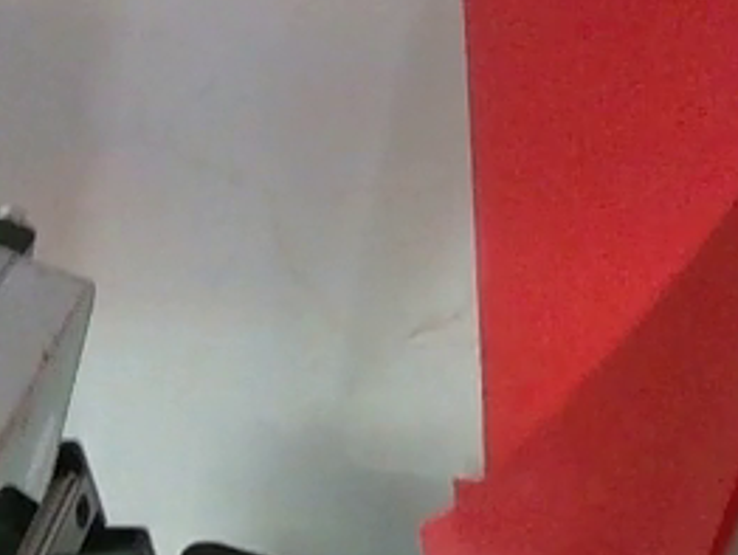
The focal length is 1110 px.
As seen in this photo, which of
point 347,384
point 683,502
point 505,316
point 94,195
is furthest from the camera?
point 94,195

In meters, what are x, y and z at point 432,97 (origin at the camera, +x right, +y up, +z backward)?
(0.010, 0.029, -0.181)

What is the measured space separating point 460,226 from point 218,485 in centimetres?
10.4

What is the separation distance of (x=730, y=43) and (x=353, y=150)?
3.17 inches

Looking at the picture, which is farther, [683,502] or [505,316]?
[505,316]

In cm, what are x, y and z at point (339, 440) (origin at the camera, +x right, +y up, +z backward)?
(-0.6, -3.1, -21.1)

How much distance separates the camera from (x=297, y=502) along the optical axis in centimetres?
22.5

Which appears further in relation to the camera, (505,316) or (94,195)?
(94,195)

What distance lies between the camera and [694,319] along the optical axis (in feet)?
0.464

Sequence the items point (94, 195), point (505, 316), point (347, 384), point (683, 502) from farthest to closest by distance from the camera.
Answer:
point (94, 195)
point (347, 384)
point (505, 316)
point (683, 502)

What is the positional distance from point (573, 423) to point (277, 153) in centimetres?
8.8

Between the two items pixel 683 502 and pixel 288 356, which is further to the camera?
pixel 288 356

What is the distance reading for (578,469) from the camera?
0.161m

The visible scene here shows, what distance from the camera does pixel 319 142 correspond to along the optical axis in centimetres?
20.8

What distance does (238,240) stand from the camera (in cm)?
23.5

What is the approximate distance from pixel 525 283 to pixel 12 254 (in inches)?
2.96

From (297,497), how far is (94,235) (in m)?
0.106

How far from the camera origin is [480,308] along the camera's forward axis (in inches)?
6.89

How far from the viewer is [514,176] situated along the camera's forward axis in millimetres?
166

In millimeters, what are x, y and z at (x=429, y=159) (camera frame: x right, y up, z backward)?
(10, 19, -183)

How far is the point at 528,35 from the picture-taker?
161 mm

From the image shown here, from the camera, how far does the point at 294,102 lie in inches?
8.41
